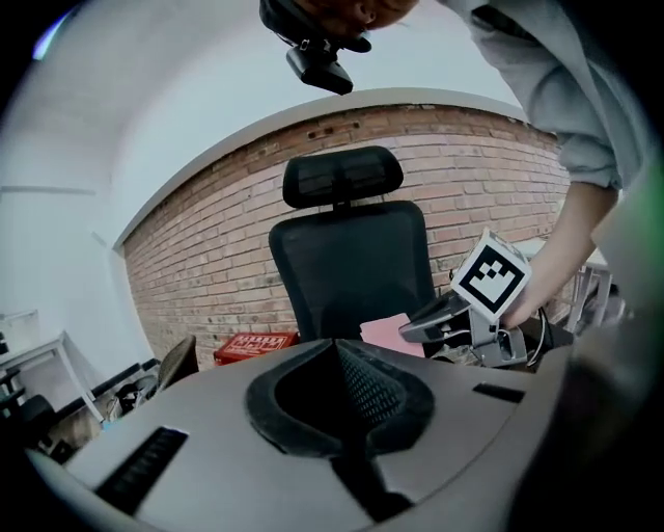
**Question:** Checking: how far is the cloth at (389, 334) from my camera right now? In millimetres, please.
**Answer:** 245 mm

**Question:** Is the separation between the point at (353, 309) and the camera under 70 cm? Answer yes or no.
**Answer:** yes

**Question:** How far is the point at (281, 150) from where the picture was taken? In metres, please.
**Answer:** 0.612 m

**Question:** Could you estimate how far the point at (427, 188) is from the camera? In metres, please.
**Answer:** 0.547 m

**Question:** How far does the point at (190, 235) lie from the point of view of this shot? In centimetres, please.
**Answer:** 76.0 cm

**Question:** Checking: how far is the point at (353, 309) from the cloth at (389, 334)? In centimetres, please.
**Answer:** 23.8 cm

